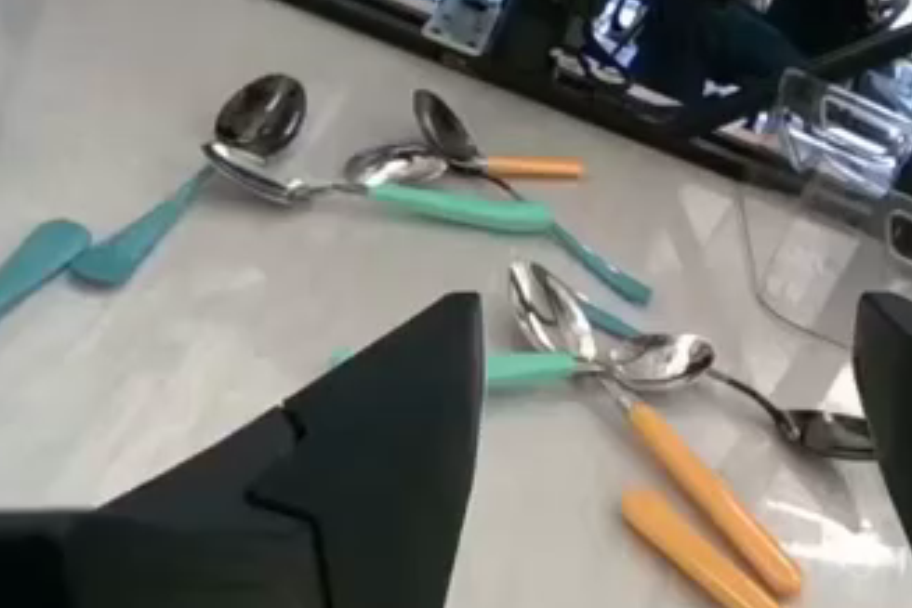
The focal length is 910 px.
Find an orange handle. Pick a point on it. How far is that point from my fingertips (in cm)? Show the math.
Where the fingertips would meet: at (670, 333), depth ≈ 11.0 cm
Orange handle: at (704, 486), depth ≈ 36.4 cm
Forward = object depth − fingertip depth = 36.4 − 11.0 = 25.4 cm
Right of the fingertips ≈ 3.7 cm
Down from the fingertips ≈ 10.6 cm
Distance = √(forward² + right² + down²) = √(25.4² + 3.7² + 10.6²) = 27.8 cm
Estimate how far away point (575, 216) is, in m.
0.575
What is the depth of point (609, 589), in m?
0.307
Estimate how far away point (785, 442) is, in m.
0.435
